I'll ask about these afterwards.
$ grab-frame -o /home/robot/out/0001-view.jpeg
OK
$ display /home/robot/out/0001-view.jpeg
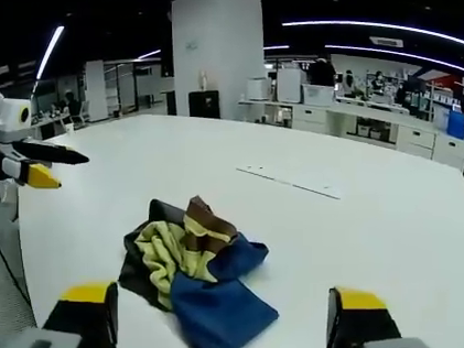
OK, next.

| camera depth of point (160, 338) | 19.5 cm. |
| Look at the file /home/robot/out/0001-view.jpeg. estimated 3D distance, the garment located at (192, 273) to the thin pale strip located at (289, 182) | 38.0 cm. |
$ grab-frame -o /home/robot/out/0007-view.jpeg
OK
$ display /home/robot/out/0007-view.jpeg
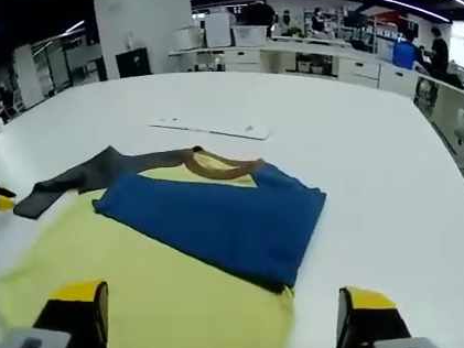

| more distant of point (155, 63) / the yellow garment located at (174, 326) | Point (155, 63). |
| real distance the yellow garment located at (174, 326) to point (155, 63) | 276.1 cm. |
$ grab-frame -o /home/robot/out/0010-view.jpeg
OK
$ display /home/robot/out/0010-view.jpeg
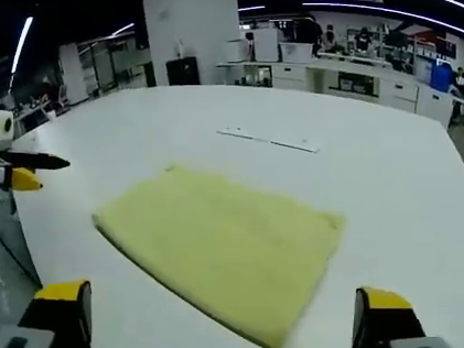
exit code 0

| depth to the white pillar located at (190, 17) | 232.5 cm. |
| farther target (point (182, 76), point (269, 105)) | Point (182, 76). |
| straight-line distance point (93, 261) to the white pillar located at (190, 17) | 288.6 cm. |
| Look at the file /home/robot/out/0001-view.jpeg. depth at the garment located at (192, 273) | 24.0 cm. |
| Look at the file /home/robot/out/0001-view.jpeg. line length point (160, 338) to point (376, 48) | 689.7 cm. |
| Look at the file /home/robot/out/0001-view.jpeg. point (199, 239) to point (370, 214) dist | 36.0 cm. |
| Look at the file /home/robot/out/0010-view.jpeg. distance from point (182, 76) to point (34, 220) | 251.8 cm. |
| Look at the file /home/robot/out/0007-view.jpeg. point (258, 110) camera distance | 57.8 cm. |
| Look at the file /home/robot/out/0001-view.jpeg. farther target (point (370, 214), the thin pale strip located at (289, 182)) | The thin pale strip located at (289, 182). |
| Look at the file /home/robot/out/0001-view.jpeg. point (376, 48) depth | 464.5 cm. |
